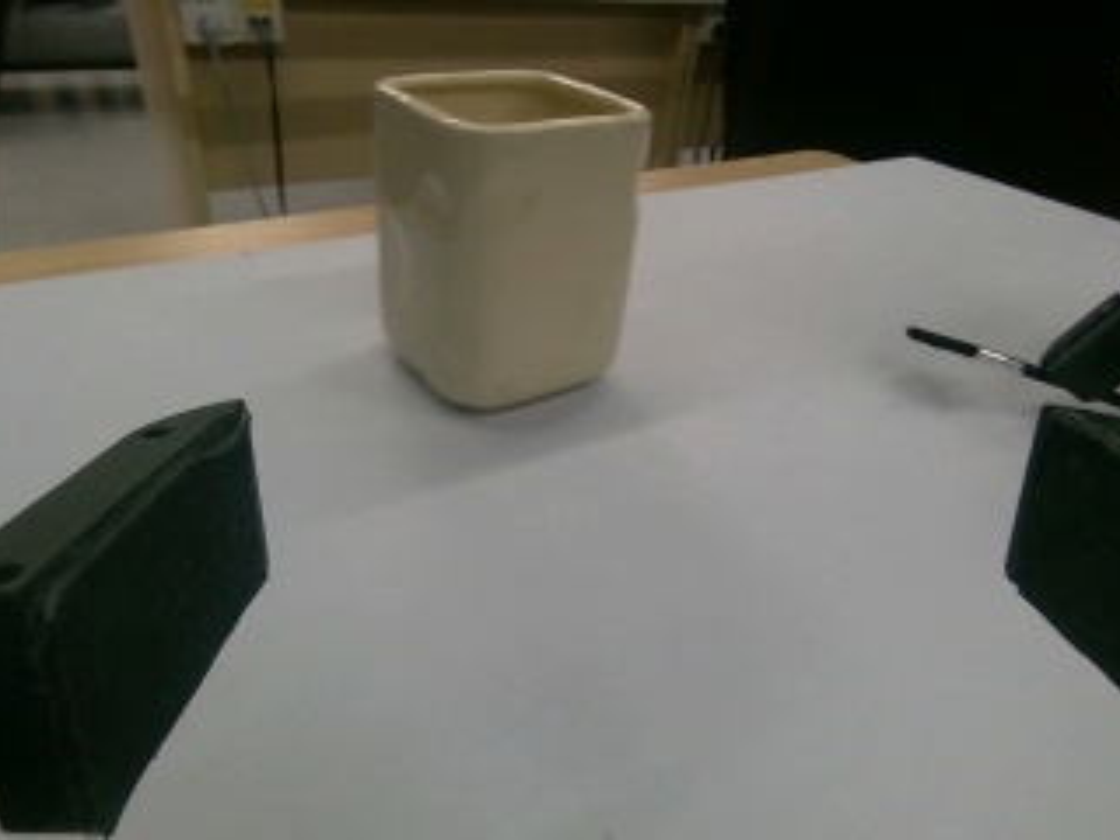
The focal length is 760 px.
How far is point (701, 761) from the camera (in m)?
0.180
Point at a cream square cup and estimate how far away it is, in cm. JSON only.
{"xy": [512, 148], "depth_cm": 23.2}
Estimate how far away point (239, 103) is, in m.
1.428
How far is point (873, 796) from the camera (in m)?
0.176
